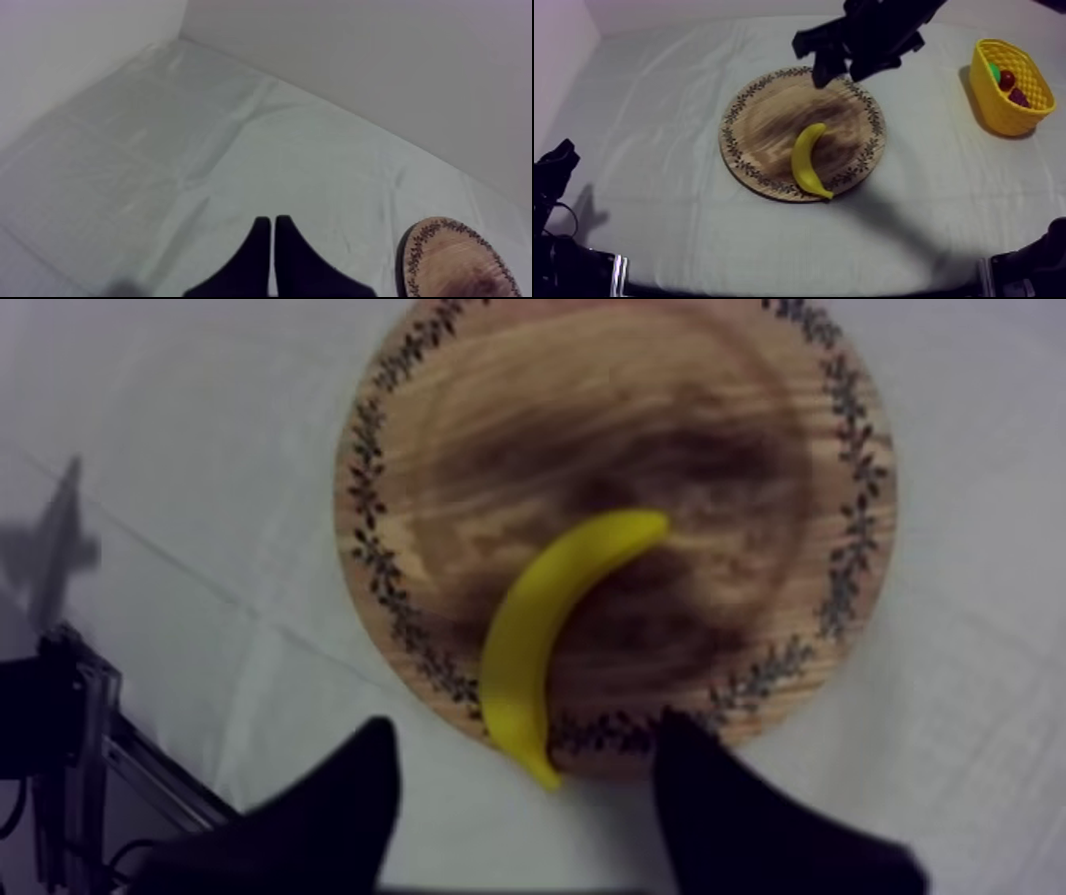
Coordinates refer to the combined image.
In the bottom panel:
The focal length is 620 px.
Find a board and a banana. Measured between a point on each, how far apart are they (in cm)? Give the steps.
Board: at (637, 457), depth ≈ 30.9 cm
Banana: at (556, 623), depth ≈ 29.1 cm
Gap across the image ≈ 9.4 cm
Depth gap = 30.9 - 29.1 = 1.8 cm
Total distance = √(gap across the image² + depth gap²) = √(9.4² + 1.8²) = 9.6 cm
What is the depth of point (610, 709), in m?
0.31
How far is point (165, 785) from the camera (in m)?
0.39
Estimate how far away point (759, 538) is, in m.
0.30
